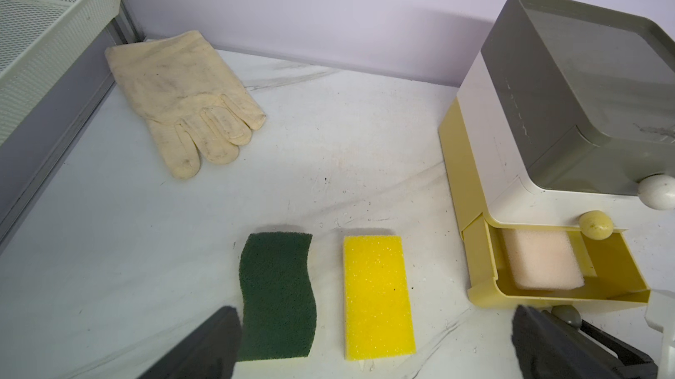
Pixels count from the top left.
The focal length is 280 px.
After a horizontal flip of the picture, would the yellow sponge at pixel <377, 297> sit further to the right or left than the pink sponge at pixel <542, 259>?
right
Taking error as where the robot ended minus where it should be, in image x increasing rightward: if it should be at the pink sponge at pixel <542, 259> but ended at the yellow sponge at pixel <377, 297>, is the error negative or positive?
negative
